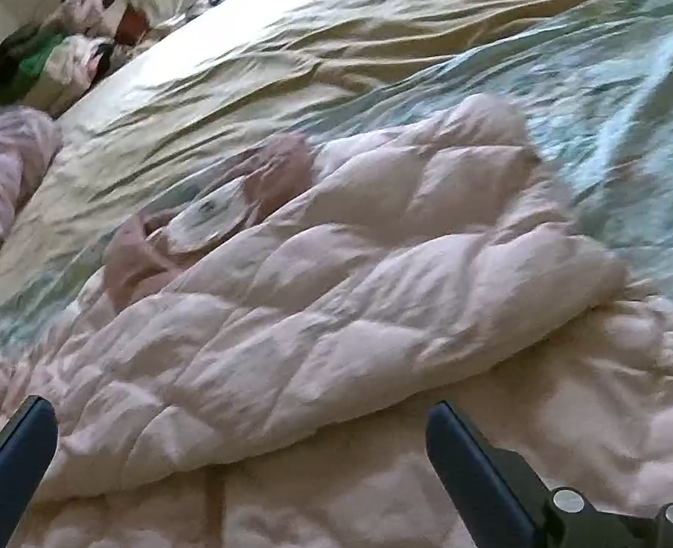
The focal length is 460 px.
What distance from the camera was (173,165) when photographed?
618 mm

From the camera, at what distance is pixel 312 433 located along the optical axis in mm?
219

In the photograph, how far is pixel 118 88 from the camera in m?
1.282

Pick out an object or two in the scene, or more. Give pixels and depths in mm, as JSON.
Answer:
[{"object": "pink quilted jacket", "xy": [319, 323], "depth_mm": 248}]

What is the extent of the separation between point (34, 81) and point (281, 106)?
1620 millimetres

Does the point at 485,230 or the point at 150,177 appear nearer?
the point at 485,230

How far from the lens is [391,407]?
0.223 m

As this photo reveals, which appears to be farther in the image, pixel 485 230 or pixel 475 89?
pixel 475 89

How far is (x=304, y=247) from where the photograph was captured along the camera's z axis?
0.294 meters

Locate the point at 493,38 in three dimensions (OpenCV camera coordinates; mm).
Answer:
(178, -244, 421)

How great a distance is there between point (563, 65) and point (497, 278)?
0.268 metres

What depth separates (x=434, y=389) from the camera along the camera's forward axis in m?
0.218

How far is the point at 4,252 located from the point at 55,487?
32.23 inches

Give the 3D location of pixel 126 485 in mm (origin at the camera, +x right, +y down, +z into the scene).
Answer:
(-127, 136, 245)

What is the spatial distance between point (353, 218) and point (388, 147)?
0.210 feet

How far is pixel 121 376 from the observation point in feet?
0.936

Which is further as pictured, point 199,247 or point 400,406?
point 199,247

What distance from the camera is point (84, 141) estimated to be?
3.498ft
